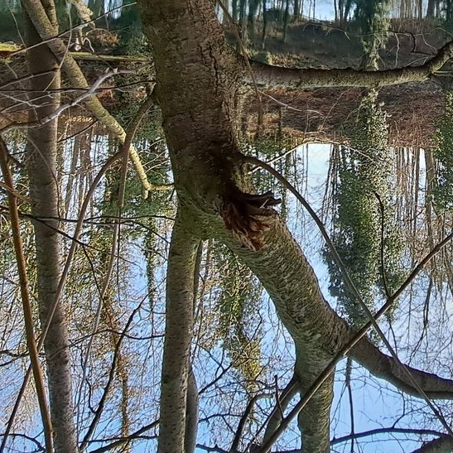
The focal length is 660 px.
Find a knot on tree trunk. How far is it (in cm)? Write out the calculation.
Pixel: (248, 216)
Edges: (238, 190), (262, 246)
Span in pixels = sqrt((262 - 238)^2 + (246 - 190)^2) = 61 px
Real span ≈ 12.0 cm
Distance from the camera = focal length * real span / span in pixels = 660 * 12.0 / 61 = 129.8 cm
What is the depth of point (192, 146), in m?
1.528
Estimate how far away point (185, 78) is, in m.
1.536
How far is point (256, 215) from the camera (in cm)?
129.3
